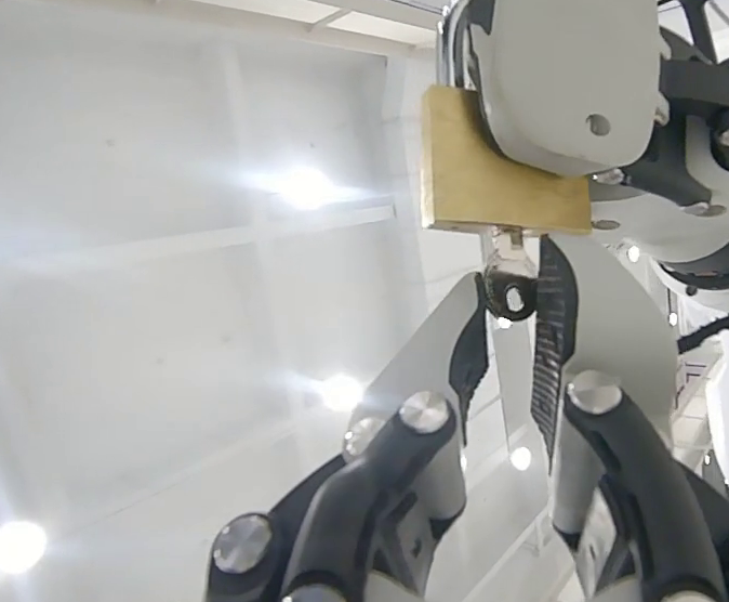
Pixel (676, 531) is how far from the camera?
Its depth is about 0.060 meters.
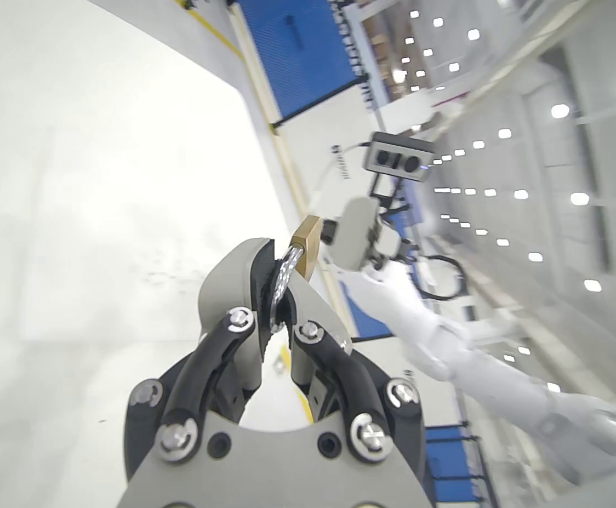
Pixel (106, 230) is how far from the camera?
Its depth is about 0.238 meters.
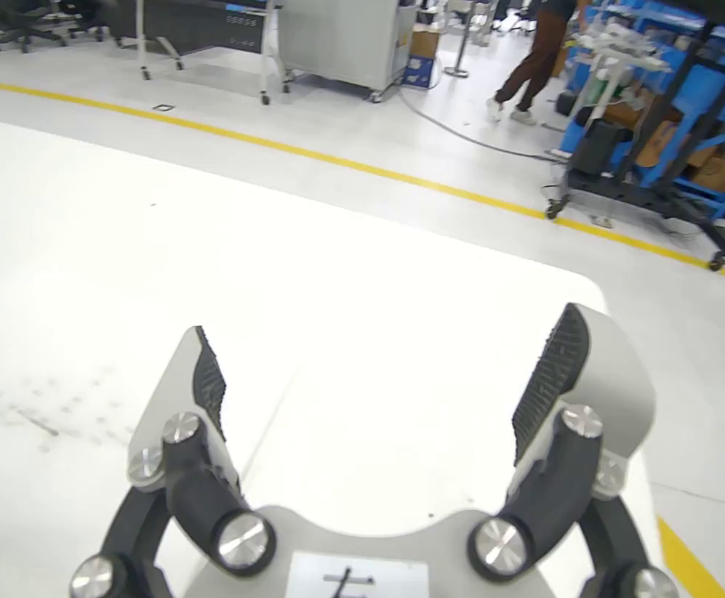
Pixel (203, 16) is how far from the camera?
Its depth is about 2.413 meters.
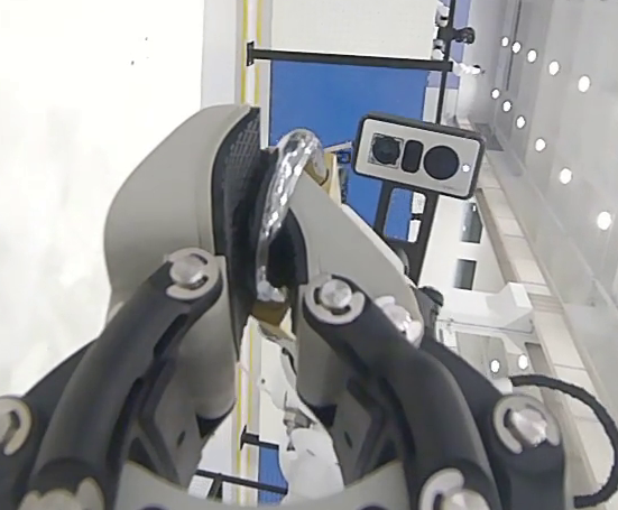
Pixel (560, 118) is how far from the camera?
Its depth is about 6.945 meters.
